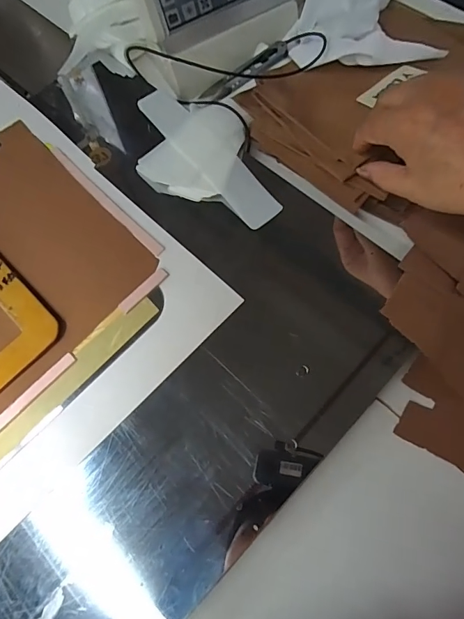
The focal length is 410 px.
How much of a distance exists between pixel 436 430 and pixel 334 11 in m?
0.406

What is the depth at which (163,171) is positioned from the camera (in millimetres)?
382

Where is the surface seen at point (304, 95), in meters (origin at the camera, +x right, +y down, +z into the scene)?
(0.067, -0.198, 0.380)

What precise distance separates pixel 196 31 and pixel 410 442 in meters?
0.416

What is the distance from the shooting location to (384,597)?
0.886 feet

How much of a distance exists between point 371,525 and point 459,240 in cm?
23.4

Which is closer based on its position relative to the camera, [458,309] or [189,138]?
[458,309]

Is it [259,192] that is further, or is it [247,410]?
[259,192]

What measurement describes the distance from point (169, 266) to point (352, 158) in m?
0.179

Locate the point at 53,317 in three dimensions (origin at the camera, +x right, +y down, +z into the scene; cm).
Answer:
(-14.3, 0.6, 32.8)

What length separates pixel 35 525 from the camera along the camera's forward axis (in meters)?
0.286

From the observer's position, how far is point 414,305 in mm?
318

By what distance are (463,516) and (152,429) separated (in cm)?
22.7

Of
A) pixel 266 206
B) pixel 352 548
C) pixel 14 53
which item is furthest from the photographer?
pixel 14 53

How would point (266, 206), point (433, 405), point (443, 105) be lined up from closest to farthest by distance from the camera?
point (443, 105) < point (433, 405) < point (266, 206)

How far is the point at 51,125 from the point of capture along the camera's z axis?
1.356ft

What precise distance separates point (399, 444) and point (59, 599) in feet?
0.837

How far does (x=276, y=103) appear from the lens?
384 mm

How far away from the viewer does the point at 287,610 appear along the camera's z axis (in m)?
0.269

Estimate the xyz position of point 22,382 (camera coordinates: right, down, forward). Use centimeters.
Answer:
(-16.3, 5.7, 32.0)

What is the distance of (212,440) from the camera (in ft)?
0.974

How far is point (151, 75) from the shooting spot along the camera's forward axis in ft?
1.467

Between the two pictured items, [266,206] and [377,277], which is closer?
[266,206]
